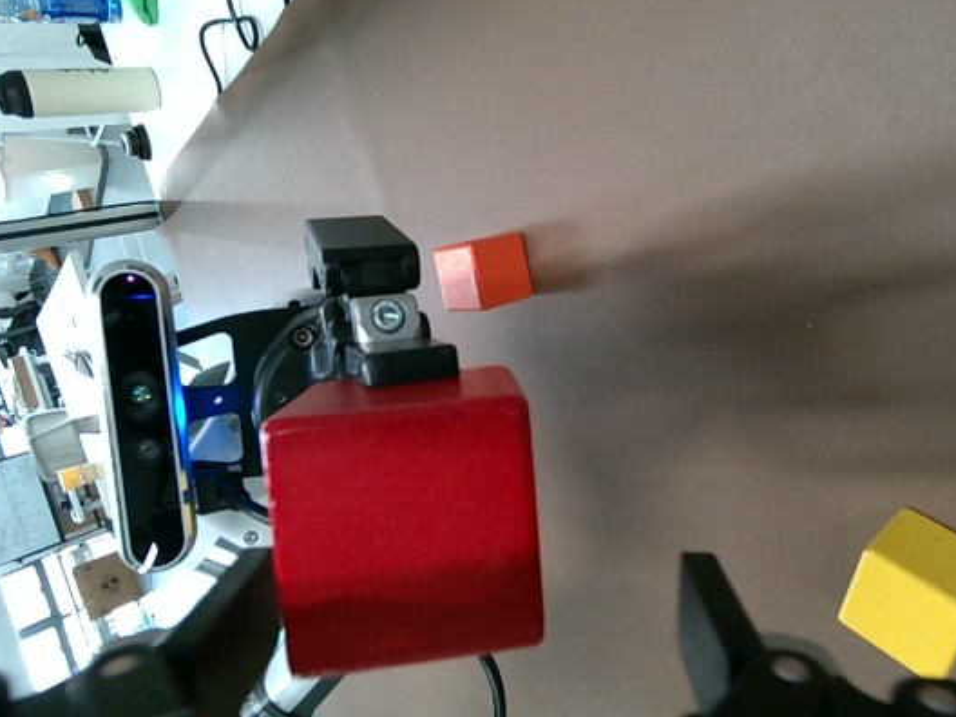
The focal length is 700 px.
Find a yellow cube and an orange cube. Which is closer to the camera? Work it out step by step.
Yellow cube: at (922, 591), depth ≈ 30.8 cm
Orange cube: at (482, 270), depth ≈ 50.0 cm
Comparison: 30.8 < 50.0
Closer to the camera: yellow cube
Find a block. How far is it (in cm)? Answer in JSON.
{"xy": [402, 513], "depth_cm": 14.3}
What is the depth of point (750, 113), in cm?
36.3
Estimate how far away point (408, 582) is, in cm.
14.4
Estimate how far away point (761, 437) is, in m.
0.408
